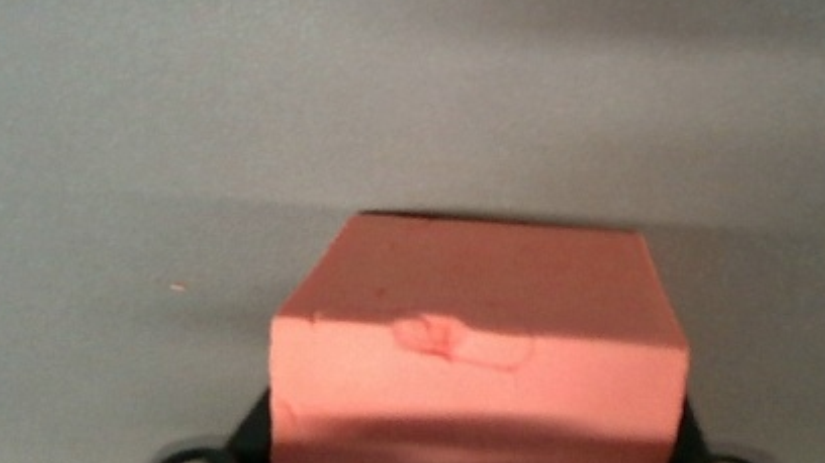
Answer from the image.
vertical gripper-frame offset to the orange block? Answer in a sentence.
In the tool frame, the orange block's up/down displacement from the approach line is 2.9 cm up.
